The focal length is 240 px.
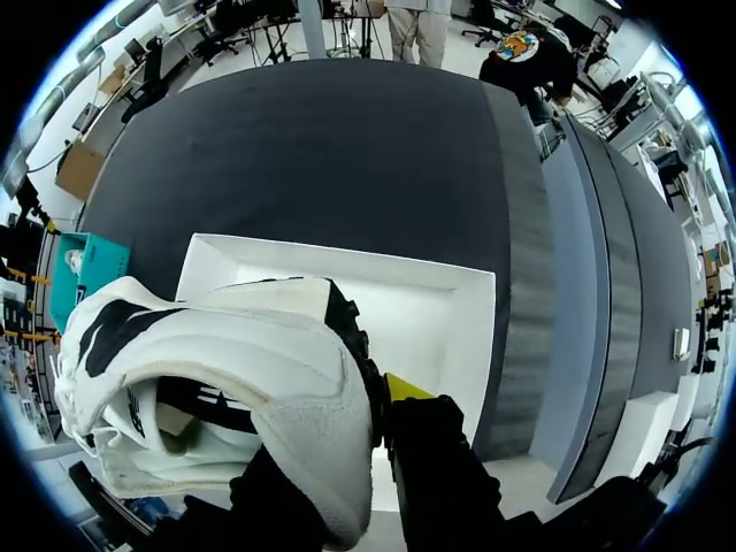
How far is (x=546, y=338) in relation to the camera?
369 millimetres

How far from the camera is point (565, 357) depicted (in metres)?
0.369

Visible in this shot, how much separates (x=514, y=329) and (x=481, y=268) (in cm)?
12.9

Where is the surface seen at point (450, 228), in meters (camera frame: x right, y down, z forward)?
(0.148, -0.094, 0.402)

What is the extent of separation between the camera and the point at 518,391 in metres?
0.353

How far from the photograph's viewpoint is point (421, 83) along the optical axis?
1.566 feet

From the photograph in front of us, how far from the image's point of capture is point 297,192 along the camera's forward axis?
415 millimetres

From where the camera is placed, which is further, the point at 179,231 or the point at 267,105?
the point at 267,105

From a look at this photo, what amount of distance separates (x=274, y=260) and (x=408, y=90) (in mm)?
534

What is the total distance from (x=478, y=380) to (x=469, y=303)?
0.105 m

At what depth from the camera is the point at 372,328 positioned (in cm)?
37.1

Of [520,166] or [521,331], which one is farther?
[520,166]

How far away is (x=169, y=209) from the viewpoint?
0.419 metres

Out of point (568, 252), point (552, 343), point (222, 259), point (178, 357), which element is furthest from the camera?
point (568, 252)

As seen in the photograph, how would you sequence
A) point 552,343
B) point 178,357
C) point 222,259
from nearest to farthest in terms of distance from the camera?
point 178,357 → point 222,259 → point 552,343

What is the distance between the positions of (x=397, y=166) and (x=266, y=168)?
10.37 inches

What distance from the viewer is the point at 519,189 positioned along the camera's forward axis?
1.379ft

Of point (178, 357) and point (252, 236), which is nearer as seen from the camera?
point (178, 357)

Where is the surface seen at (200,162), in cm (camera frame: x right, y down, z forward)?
(-40.4, -29.1, 43.9)

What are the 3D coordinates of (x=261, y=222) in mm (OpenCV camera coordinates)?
(-191, -108, 406)

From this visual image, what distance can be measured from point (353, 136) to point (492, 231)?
336mm

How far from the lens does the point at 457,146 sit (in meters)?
0.435

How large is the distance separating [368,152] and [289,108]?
25.6cm
